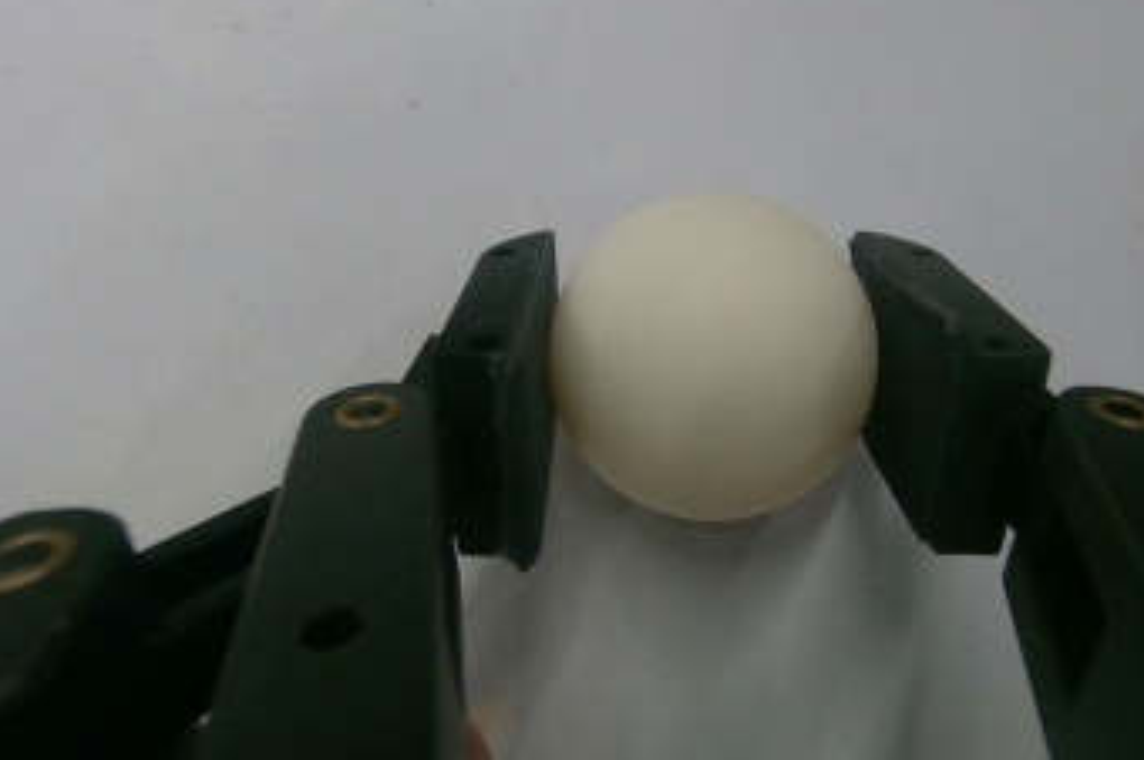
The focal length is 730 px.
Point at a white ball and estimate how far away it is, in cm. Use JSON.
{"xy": [711, 327], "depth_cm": 6.6}
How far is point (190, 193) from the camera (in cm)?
11.9
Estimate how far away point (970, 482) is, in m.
0.07
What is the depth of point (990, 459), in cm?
7.2
